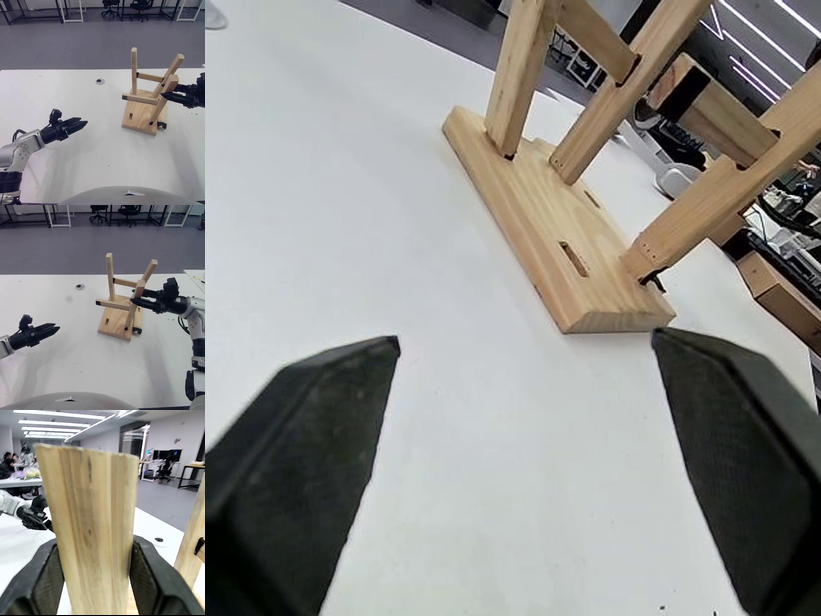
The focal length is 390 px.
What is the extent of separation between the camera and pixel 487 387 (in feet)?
0.639

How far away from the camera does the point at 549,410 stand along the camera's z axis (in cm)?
20.8

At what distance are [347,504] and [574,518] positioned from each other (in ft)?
0.418

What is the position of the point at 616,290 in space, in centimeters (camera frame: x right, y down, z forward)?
(7.6, -1.3, 28.9)

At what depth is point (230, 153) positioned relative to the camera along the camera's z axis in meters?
0.204

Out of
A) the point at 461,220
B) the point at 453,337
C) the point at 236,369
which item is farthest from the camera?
the point at 461,220

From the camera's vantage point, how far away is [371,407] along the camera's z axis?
0.273 ft

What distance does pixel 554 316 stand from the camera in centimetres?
26.3

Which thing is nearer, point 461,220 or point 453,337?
point 453,337

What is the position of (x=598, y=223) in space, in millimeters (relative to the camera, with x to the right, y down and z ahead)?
(79, -77, 363)

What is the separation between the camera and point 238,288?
155mm

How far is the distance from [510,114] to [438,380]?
0.229 metres

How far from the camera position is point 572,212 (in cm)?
34.5

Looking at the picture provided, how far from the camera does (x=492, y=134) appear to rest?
333mm

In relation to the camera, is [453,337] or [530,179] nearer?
[453,337]

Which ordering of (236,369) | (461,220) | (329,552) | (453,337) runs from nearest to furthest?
(329,552)
(236,369)
(453,337)
(461,220)

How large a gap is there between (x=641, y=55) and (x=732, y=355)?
34.2 centimetres

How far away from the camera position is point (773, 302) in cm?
63.7

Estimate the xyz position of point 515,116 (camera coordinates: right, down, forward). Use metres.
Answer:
(0.001, -0.149, 0.314)

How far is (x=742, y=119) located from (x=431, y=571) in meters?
0.297

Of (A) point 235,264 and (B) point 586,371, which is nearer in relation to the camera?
(A) point 235,264

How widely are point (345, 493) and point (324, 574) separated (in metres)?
0.013
